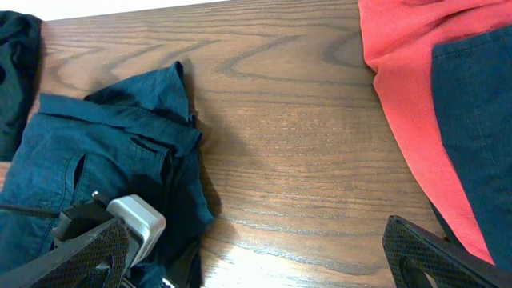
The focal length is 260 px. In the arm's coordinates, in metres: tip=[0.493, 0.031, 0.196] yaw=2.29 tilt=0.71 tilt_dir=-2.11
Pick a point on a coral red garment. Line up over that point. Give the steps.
Coral red garment: pixel (400, 80)
Spot straight below the gripper: (301, 216)
Offset right in the image ~ 0.110 m
Offset up in the image ~ 0.140 m
Image right, in the arm's axes = (cos(yaw), sin(yaw)) = (cos(2.29), sin(2.29)) = (-0.659, 0.752)
Image up, in the arm's axes = (-sin(yaw), cos(yaw)) = (-0.752, -0.659)
Move = offset right * image right + offset up * image up = 0.110 * (-0.659, 0.752) + 0.140 * (-0.752, -0.659) = (-0.178, -0.010) m
Goal = tip + move = (0.493, 0.031) + (-0.178, -0.010) = (0.315, 0.021) m
Length of the move = sqrt((-0.178)**2 + (-0.010)**2) = 0.178 m
Lined up before moving (within 0.02 m)? 0.178 >= 0.02, so no
